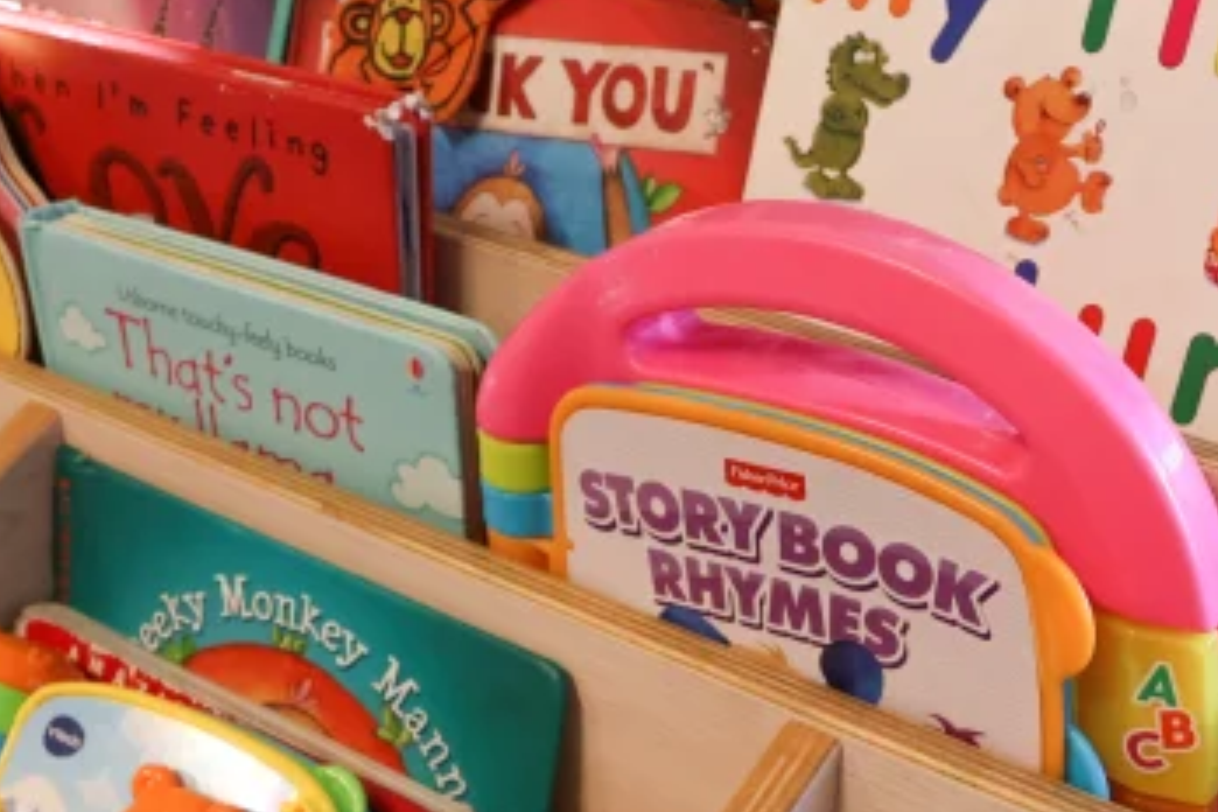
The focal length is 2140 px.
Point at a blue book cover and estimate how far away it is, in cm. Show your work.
Position in the image: (323, 652)
Edge pixels: (57, 502), (554, 785)
Span in the image = √((554 − 57)² + (785 − 502)²) = 572 px
Physical span ≈ 17.0 cm
Distance = focal length × physical span ÷ span in the image = 2140 × 17.0 ÷ 572 = 63.6 cm
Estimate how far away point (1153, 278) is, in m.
0.591
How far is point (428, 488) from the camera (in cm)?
62.8
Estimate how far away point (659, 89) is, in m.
0.666
